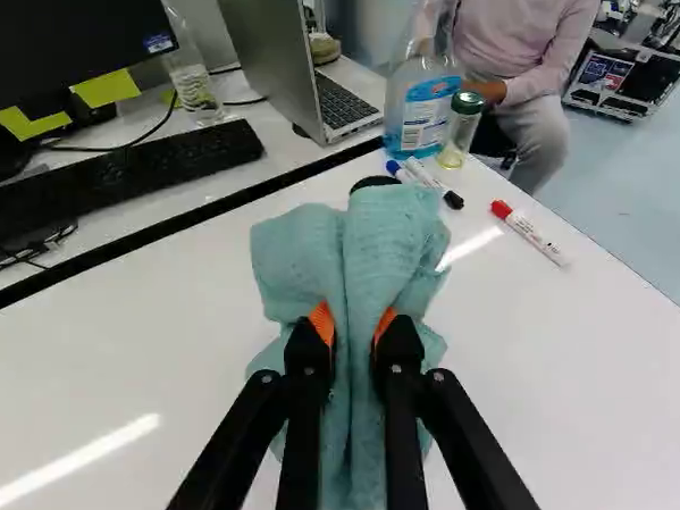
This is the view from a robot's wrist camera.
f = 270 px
4 inches: is pixel (x=176, y=437) farther than that from the camera? True or false?
=> True
I'm trying to figure out if pixel (x=603, y=432) or pixel (x=420, y=281) is closer to the camera. Which?
=> Pixel (x=420, y=281)
How much farther from the viewer is pixel (x=461, y=141) than pixel (x=445, y=481)?
=> 7.5 inches
am i right that pixel (x=150, y=401) is further from camera than pixel (x=261, y=60)
True or false?
=> False
